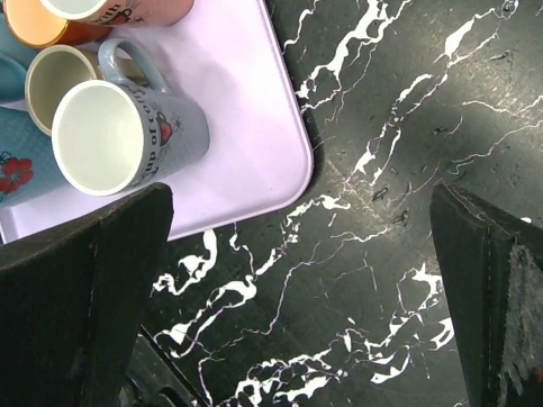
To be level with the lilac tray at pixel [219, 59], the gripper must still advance 6.9 inches.
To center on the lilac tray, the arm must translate left.
